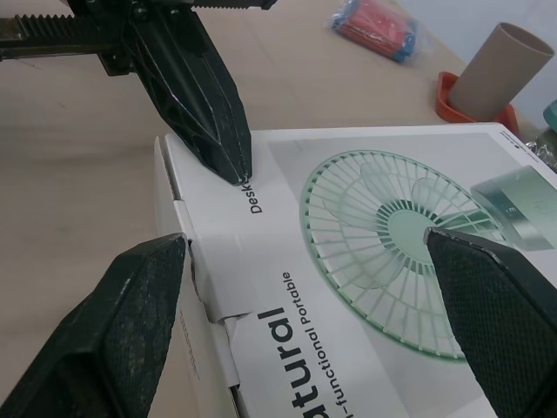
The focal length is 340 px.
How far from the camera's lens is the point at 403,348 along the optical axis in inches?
4.67

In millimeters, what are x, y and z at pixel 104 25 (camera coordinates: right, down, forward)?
(-71, -75, 139)

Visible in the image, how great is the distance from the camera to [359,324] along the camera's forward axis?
0.120m

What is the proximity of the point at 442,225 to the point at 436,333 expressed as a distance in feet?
0.192

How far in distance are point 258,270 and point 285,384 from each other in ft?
0.124

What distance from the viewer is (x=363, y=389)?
0.348ft

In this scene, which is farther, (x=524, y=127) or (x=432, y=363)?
(x=524, y=127)

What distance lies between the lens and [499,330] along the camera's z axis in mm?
70

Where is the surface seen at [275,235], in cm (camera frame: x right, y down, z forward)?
(-0.2, 1.0, 13.4)

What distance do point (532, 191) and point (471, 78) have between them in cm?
26.5

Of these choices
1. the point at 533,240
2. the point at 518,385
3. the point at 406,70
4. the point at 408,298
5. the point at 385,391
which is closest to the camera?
the point at 518,385

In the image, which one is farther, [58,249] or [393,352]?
[58,249]

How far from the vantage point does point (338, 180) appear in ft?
0.542

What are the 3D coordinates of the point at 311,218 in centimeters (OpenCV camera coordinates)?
(1.3, 0.3, 14.5)

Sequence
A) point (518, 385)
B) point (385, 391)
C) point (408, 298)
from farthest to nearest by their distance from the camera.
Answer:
point (408, 298), point (385, 391), point (518, 385)

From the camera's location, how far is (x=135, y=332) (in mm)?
66

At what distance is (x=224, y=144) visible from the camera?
0.447 feet

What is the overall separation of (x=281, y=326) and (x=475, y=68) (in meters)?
0.431

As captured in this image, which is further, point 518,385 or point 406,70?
point 406,70

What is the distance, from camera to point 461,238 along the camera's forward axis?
87 millimetres

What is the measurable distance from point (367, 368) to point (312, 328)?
2.2 centimetres

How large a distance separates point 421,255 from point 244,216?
7.8 cm

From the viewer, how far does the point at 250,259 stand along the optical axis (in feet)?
0.406
